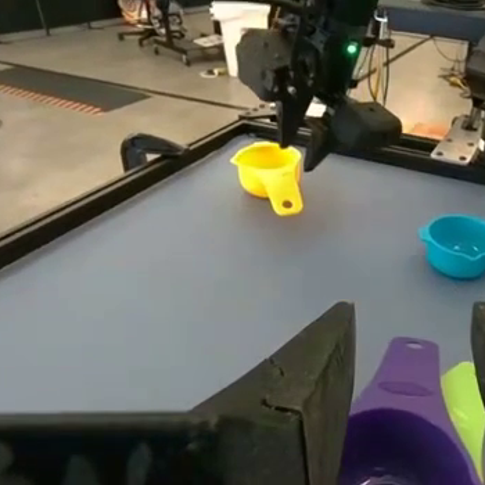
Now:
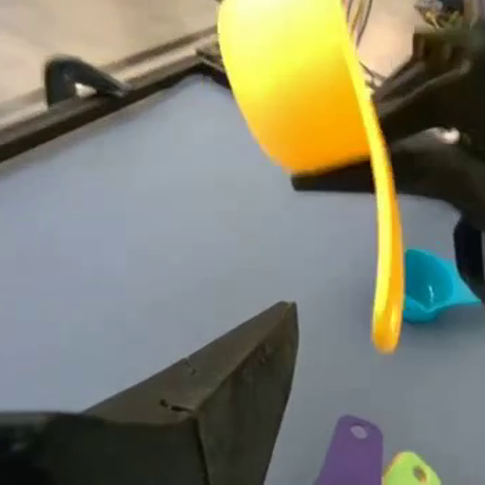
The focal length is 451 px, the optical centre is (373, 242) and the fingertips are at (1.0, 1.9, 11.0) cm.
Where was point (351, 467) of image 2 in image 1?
[408, 370]
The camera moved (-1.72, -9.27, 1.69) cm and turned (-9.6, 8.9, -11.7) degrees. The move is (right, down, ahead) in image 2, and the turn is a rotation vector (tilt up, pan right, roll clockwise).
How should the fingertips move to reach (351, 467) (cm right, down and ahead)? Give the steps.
Match in image 1: (408, 370)
Lens distortion: small
Corrected for the turn = (408, 370) rotated by (9.6, -8.9, 11.7) degrees = (320, 289)
Parallax in y = 289 - 467 = -178 px
Pixels from centre = 289 - 242 = 47 px
Depth = (focal length * move down - pixels from centre * move ahead) / parallax = (451 * (-9.27) - 47 * 1.69) / (-178) = (-4180.77 - 79.43) / (-178) = -4260.2 / (-178) = 23.9 cm
Right of the camera = (x - centre x) * depth / focal length = (351 - 373) * 23.9 / 451 = -1.2 cm
Down from the camera = (y - centre y) * depth / focal length = (467 - 242) * 23.9 / 451 = 11.9 cm
Offset = (right, down, depth) - fingertips = (-1.2, 11.9, 23.9) - (1.0, 1.9, 11.0) = (-2.2, 10.0, 12.9) cm
Would closing now pinch that exact spot? no
